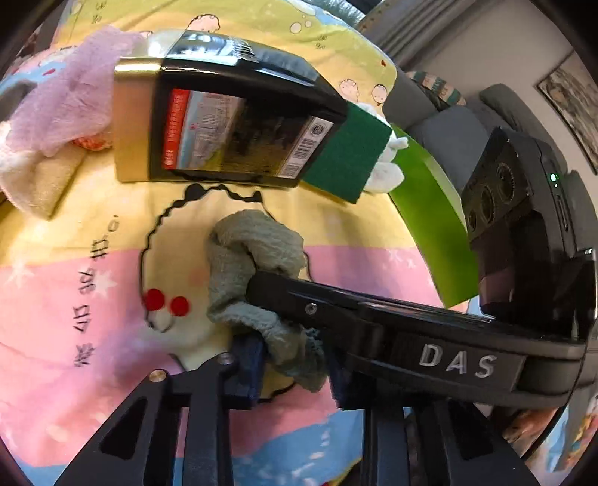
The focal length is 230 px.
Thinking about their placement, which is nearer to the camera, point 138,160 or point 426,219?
point 138,160

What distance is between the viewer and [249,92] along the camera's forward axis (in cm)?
10.0

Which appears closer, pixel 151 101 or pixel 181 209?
pixel 151 101

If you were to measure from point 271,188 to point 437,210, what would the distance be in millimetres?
211

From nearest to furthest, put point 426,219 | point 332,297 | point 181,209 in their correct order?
point 332,297
point 181,209
point 426,219

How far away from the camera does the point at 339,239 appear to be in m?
0.209

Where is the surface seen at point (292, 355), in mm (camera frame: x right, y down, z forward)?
(-2, 44, 95)

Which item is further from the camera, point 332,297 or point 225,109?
point 225,109

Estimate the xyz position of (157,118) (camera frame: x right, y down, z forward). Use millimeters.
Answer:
(-76, -75, 92)

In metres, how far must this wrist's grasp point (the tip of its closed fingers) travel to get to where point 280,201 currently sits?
0.103

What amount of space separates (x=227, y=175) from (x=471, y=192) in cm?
15.8

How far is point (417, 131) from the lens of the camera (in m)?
0.731

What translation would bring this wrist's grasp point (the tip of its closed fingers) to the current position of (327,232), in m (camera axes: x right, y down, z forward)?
(0.029, -0.056, 0.074)

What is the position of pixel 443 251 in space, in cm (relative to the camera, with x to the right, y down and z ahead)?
(18.9, -0.6, 25.3)

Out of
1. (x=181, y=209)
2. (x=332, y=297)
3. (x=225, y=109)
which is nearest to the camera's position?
(x=332, y=297)

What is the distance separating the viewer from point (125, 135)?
0.092 m

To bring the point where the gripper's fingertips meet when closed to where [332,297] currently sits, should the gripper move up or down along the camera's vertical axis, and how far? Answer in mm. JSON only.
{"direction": "up", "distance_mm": 20}

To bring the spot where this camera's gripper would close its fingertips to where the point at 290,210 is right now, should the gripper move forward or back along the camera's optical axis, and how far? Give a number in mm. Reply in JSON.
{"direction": "forward", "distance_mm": 63}

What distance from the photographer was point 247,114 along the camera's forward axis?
112 millimetres

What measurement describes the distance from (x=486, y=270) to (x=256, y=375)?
4.09 inches

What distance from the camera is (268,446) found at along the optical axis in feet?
0.313

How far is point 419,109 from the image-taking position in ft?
2.336

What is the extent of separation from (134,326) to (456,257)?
0.321m

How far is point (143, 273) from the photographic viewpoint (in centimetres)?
11.0

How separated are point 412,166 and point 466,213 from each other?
0.205 m

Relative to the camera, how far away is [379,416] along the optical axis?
5.1 centimetres

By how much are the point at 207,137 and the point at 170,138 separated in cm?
2.3
